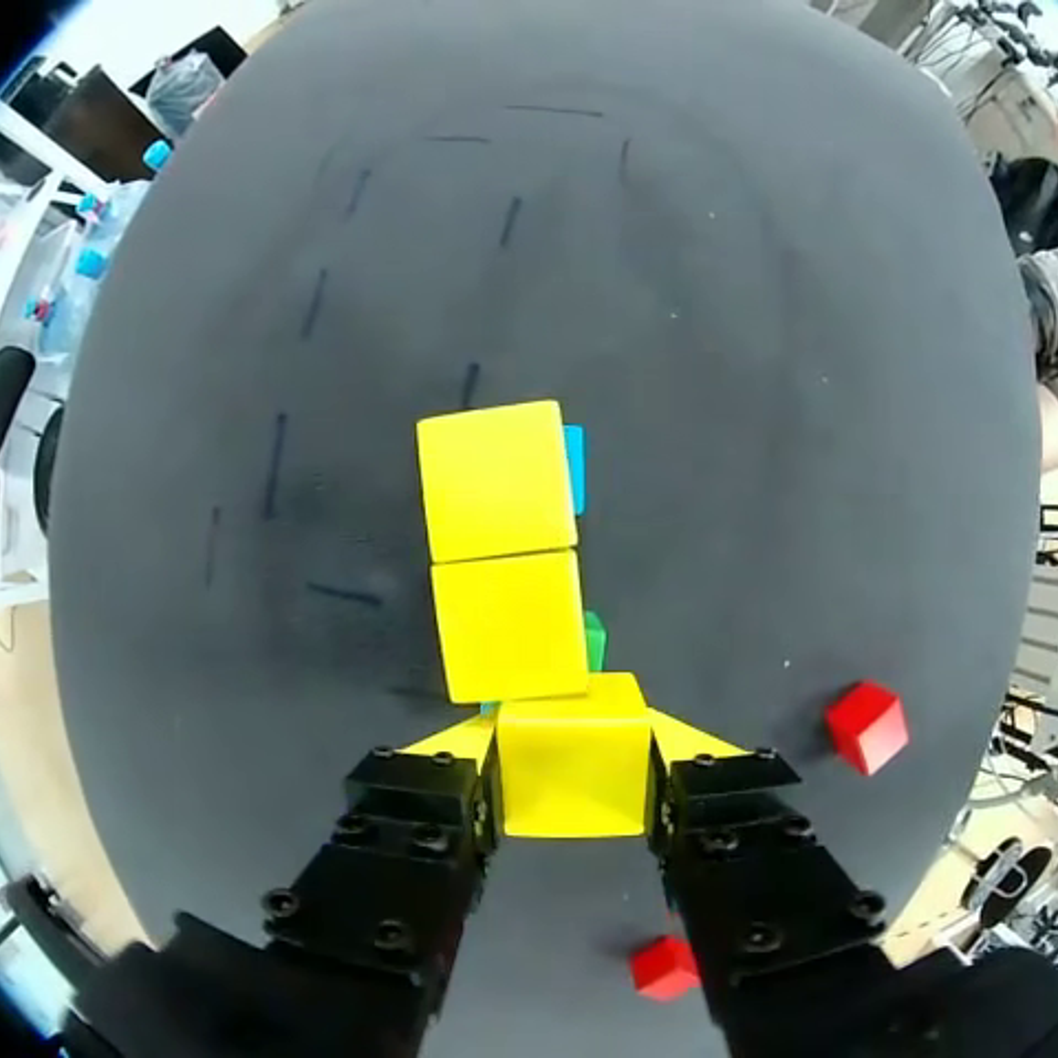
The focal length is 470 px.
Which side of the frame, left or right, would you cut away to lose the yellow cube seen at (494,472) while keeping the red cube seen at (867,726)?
left

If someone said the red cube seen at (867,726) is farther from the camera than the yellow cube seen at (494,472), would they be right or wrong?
right

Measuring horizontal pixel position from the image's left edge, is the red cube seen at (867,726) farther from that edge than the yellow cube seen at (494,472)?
yes

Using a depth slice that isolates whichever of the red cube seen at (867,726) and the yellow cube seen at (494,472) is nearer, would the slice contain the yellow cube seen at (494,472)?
yes

